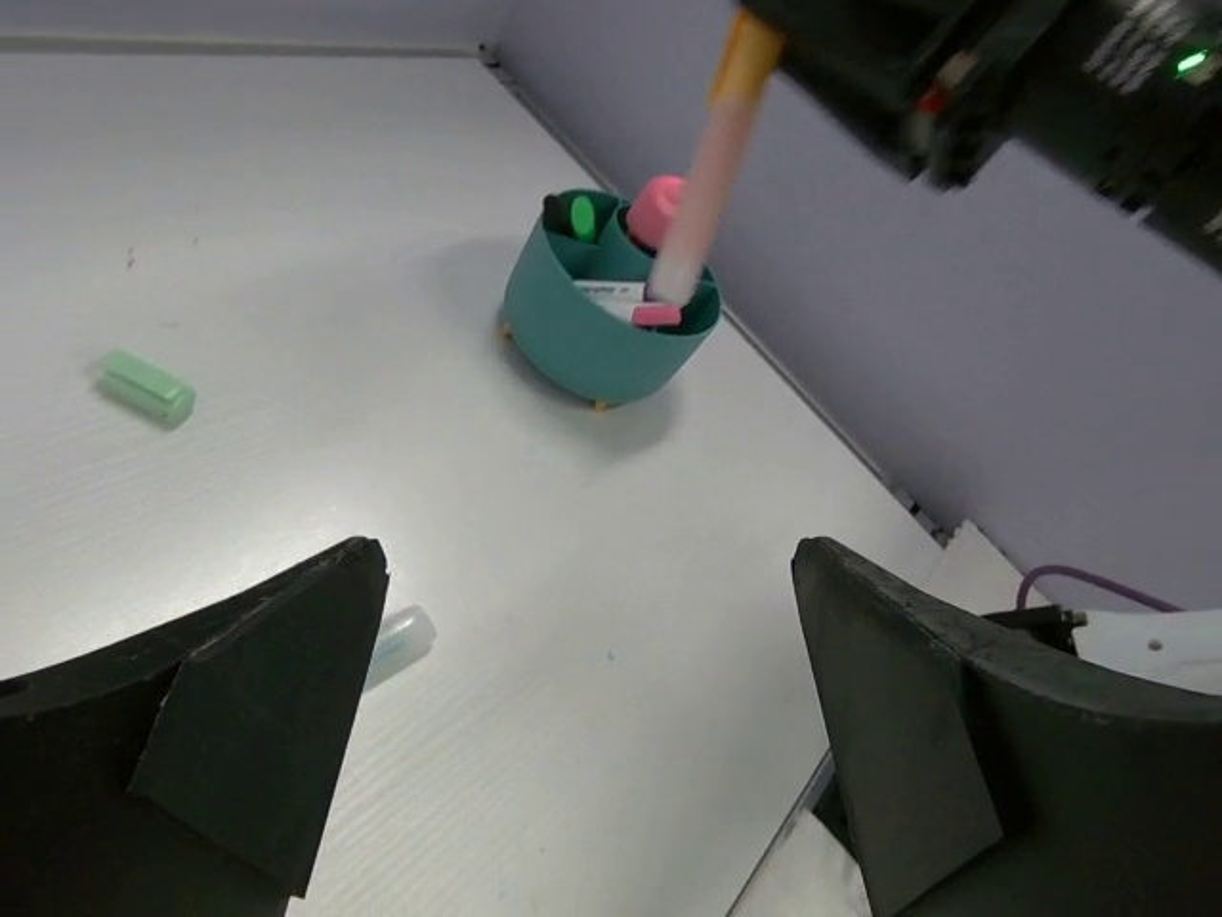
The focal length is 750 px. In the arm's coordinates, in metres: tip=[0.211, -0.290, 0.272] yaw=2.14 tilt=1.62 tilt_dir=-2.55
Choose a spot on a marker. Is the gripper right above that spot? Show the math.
Marker: pixel (753, 48)
Spot straight below the gripper: (327, 864)
Error right in the image ≈ 0.037 m
Error up in the image ≈ 0.201 m
Image right, in the arm's axes = (cos(yaw), sin(yaw)) = (cos(2.14), sin(2.14)) = (-0.539, 0.842)
Image up, in the arm's axes = (-sin(yaw), cos(yaw)) = (-0.842, -0.539)
Move = error right * image right + error up * image up = 0.037 * (-0.539, 0.842) + 0.201 * (-0.842, -0.539) = (-0.189, -0.077) m
New position = tip + move = (0.211, -0.290) + (-0.189, -0.077) = (0.022, -0.367) m
Distance to move = sqrt((-0.189)^2 + (-0.077)^2) = 0.204 m
Lined up (within 0.02 m)? 0.204 >= 0.02, so no
